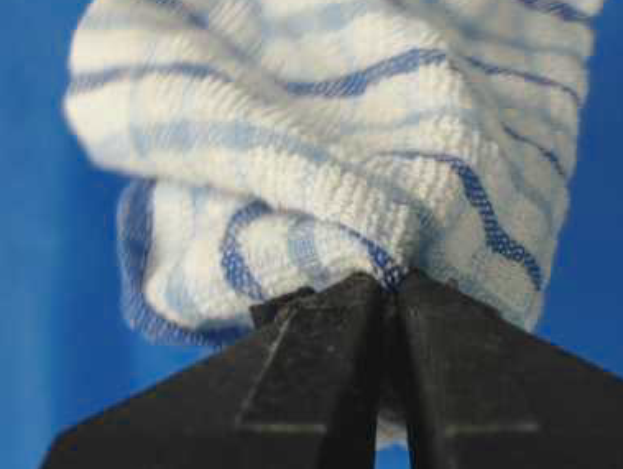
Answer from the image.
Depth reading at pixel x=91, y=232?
14.9 inches
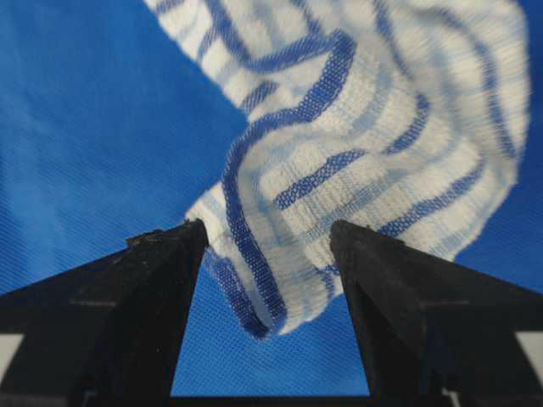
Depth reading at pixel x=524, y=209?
8.1 inches
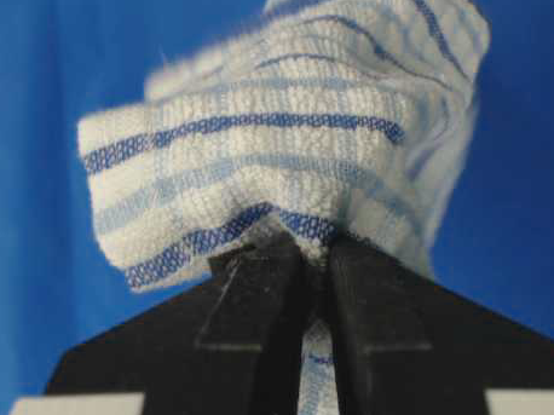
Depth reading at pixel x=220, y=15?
16.1 inches
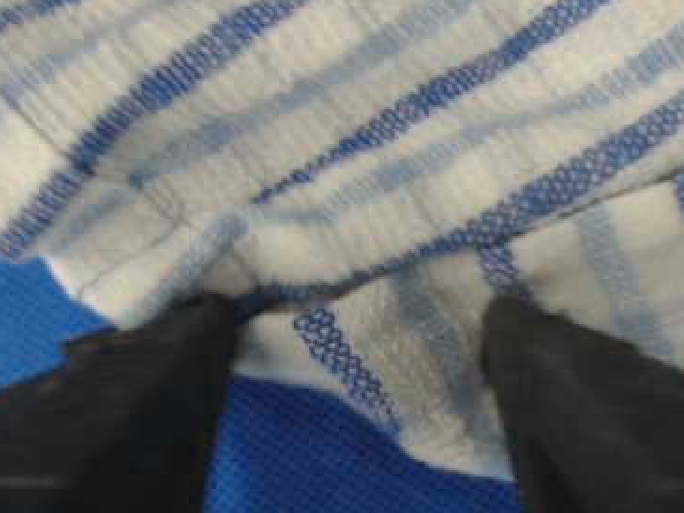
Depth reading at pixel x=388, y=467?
6.5 inches
